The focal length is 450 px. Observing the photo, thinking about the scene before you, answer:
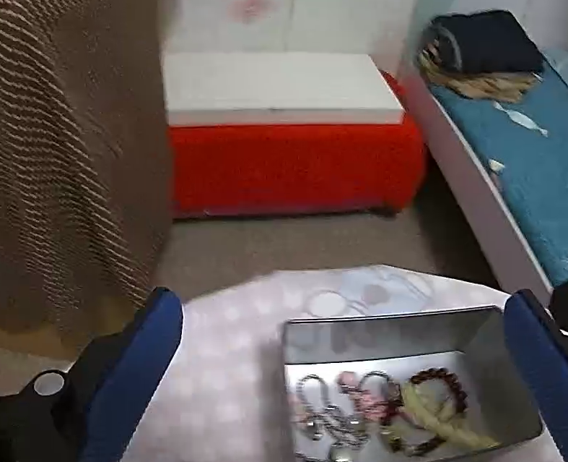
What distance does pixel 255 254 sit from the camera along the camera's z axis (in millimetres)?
1238

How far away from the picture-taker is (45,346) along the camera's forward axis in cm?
85.8

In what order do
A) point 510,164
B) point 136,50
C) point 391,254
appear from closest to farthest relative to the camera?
point 136,50 < point 510,164 < point 391,254

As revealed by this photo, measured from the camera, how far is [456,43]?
1.025 meters

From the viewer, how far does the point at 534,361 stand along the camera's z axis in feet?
0.303

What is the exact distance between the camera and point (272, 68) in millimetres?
1175

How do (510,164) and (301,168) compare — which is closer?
(510,164)

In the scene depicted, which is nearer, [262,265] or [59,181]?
[59,181]

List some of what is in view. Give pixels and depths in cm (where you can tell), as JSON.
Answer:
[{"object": "dark red bead bracelet", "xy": [440, 380]}, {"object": "grey metal tin", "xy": [494, 358], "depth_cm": 26.4}]

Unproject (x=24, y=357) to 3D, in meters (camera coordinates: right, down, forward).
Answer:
(-0.653, 0.331, 0.940)

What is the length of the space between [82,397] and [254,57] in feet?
4.081

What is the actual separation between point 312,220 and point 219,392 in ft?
3.501

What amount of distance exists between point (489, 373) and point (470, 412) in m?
0.035

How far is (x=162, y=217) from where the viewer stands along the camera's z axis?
3.169 feet

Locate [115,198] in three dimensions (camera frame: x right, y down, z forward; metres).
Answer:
(-0.246, -0.041, 0.610)

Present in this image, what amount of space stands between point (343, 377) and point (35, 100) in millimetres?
436

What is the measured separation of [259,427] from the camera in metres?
0.273

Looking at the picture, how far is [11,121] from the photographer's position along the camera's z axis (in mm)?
442
